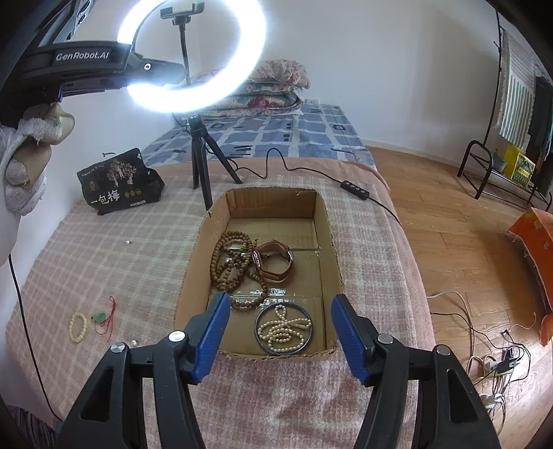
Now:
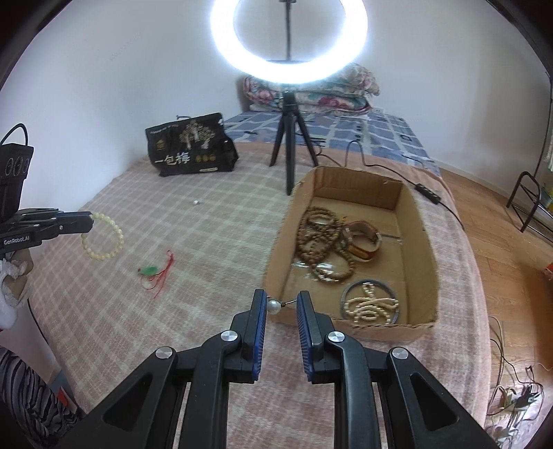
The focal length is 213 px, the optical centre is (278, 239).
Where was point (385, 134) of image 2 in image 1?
[317, 127]
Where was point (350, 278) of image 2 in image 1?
[264, 302]
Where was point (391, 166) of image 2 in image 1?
[316, 166]
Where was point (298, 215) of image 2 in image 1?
[209, 246]
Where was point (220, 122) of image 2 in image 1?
[139, 156]
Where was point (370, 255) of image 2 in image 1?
[280, 276]
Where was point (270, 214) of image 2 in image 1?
[190, 245]
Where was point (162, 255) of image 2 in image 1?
[107, 301]
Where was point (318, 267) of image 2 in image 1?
[232, 295]
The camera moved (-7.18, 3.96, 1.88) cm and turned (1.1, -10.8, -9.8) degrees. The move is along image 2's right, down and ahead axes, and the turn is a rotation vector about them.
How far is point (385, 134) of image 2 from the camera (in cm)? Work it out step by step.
In image 1: (317, 127)
Lens distortion: too large to triangulate
Depth ≈ 78.1 cm
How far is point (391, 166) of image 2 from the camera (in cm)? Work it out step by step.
In image 1: (316, 166)
Lens distortion: too large to triangulate
Depth ≈ 48.4 cm
